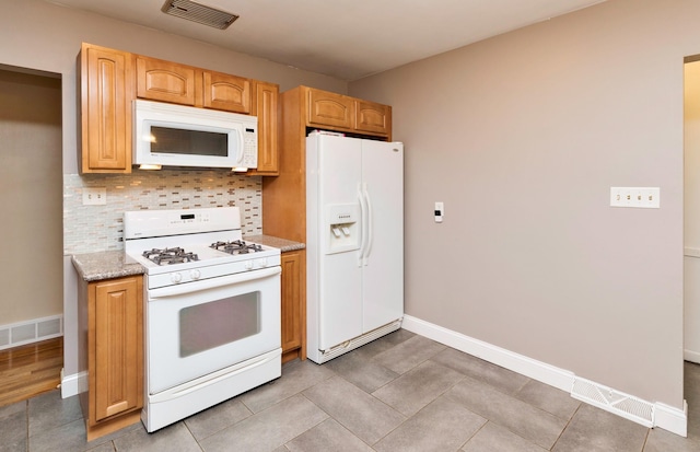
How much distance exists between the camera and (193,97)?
2439 millimetres

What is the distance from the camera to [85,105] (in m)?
2.08

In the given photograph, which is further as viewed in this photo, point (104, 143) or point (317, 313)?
point (317, 313)

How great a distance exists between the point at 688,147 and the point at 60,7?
4.40m

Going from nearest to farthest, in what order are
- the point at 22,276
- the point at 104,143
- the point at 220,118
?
the point at 104,143 < the point at 220,118 < the point at 22,276

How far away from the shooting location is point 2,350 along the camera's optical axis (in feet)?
9.61

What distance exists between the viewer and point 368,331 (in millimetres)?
3062

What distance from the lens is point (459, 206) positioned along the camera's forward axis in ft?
9.77

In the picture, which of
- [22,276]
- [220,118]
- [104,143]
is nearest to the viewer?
[104,143]

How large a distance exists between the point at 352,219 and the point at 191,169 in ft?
4.24

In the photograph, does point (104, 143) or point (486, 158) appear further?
point (486, 158)

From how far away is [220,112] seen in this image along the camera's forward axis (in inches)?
101

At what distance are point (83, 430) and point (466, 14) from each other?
132 inches

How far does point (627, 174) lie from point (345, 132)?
2.00 metres

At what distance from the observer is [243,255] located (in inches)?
90.5

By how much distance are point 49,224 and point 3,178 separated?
46 centimetres

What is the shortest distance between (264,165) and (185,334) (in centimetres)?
135

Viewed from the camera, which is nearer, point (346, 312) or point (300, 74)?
point (346, 312)

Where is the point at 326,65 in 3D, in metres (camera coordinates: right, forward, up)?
(-0.22, 3.36, 1.48)

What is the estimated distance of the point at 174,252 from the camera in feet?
7.61

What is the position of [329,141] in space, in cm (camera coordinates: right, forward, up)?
(-15, 268, 62)

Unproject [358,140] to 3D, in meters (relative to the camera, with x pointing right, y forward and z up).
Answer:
(0.06, 2.88, 0.68)

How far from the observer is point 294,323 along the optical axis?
278 centimetres
